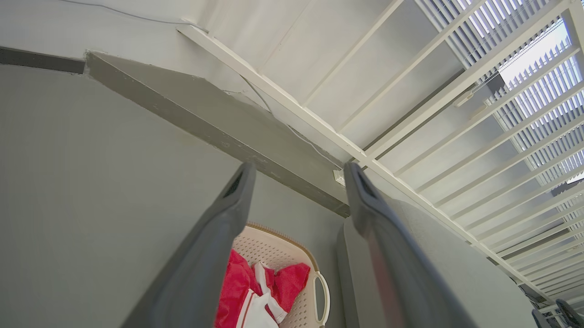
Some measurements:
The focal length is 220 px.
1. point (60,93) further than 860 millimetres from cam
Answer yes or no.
no
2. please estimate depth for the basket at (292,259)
549 millimetres
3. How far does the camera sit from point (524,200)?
1161 millimetres
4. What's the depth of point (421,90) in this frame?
1019 millimetres
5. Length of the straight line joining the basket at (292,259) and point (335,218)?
454 millimetres
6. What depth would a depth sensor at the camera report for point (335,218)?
963 millimetres
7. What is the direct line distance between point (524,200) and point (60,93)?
2000 millimetres
